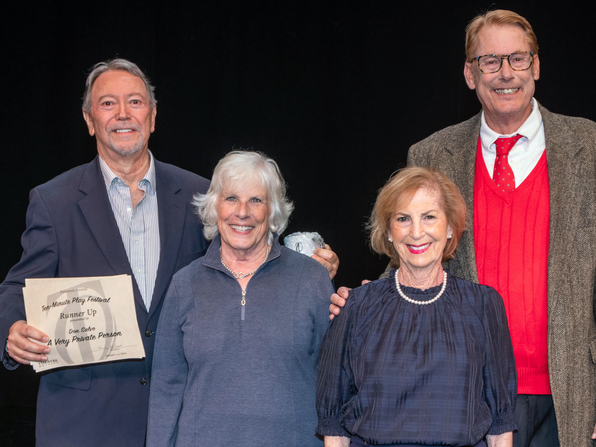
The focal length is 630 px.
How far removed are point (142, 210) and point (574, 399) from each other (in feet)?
5.09

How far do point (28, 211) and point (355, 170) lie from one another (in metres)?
2.67

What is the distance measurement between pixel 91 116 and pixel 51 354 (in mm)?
898

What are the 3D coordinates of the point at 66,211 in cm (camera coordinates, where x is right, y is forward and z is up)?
(-78, 213, 4)

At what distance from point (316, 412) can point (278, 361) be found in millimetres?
194

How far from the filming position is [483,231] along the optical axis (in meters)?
2.02

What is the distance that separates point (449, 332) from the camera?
1.66 meters

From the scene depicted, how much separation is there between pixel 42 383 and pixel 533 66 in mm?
1963

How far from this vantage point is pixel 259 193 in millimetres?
2035

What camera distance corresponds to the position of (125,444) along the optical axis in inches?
81.9

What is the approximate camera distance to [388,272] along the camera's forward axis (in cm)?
207

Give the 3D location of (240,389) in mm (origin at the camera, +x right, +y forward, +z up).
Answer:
(-170, 1854, -489)

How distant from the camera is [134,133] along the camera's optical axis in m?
2.26

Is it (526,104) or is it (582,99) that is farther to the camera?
(582,99)

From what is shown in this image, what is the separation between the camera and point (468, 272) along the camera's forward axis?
201 cm

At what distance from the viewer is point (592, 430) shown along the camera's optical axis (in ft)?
6.40

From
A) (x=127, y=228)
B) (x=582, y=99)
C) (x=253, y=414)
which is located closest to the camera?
(x=253, y=414)

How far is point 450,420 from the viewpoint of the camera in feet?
5.15

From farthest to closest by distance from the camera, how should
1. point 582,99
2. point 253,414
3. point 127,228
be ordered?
1. point 582,99
2. point 127,228
3. point 253,414

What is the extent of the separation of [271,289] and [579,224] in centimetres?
99

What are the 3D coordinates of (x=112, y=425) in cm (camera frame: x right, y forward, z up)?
(-61, 207, -66)

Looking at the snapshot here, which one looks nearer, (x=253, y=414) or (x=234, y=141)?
(x=253, y=414)
